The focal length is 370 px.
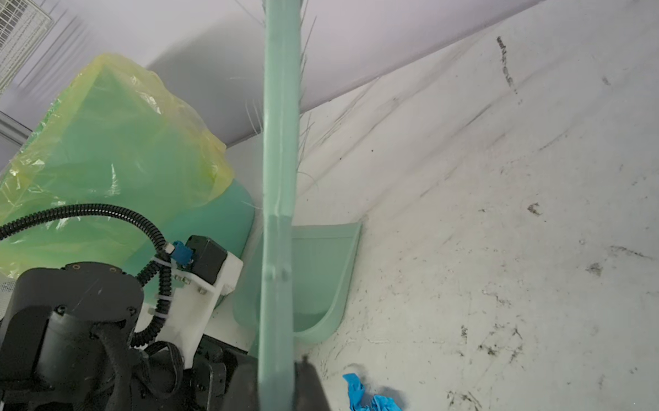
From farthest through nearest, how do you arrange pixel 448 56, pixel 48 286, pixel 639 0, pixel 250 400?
1. pixel 448 56
2. pixel 639 0
3. pixel 48 286
4. pixel 250 400

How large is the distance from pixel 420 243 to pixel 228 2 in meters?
0.364

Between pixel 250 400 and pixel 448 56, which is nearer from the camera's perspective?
pixel 250 400

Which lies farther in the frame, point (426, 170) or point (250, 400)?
point (426, 170)

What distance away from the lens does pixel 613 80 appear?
338 millimetres

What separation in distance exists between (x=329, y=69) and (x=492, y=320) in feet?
1.209

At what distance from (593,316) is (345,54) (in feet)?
1.250

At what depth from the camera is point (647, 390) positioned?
0.823 feet

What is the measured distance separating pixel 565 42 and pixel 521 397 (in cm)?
29.5

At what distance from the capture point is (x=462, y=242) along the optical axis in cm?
34.4

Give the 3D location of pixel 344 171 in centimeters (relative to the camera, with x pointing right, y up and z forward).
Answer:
(1.6, 4.0, 46.0)

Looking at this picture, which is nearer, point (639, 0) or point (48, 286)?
point (48, 286)

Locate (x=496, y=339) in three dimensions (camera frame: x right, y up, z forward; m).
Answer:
(0.117, -0.089, 0.300)

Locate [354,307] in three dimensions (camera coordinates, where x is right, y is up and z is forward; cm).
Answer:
(2.1, -9.0, 37.2)

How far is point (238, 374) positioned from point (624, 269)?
0.285 metres

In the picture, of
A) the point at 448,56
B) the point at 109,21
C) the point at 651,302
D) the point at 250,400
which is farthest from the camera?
the point at 109,21

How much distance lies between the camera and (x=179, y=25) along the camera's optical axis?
0.486 m

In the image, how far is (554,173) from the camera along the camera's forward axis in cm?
33.1

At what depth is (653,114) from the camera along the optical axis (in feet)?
1.023

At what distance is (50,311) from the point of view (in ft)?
0.592

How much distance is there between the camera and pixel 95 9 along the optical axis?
0.467 metres

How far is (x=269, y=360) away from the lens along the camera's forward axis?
3.41 inches

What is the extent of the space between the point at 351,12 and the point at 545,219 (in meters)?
0.308
